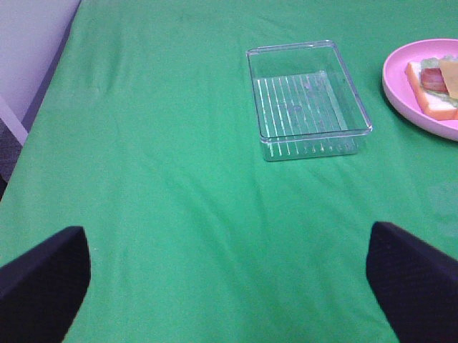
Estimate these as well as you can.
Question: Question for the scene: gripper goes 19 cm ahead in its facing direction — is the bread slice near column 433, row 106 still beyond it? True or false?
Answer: True.

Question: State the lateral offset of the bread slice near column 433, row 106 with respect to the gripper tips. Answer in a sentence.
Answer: Laterally, the bread slice near column 433, row 106 lies away from the gripper tips by 27.3 cm right.

